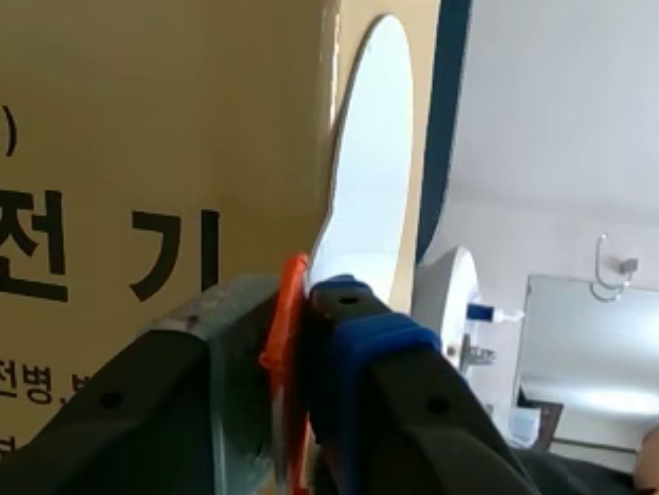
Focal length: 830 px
Find the distance between the spot at column 492, row 134 and the camera. Measure in m. Digits only. 2.36
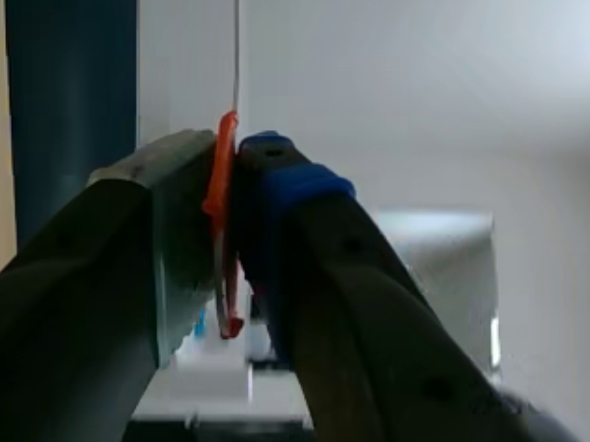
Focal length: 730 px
Find the distance between the spot at column 519, row 179 and the camera. Measure in m. Digits only. 2.86
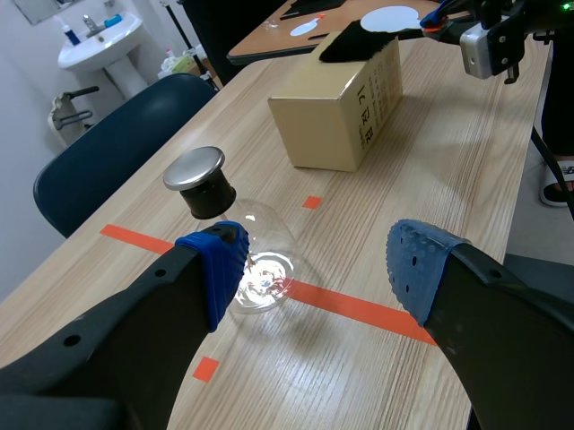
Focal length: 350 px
Find the distance between the spot at column 364, row 382 and the camera. Measure in m. Digits only. 0.26
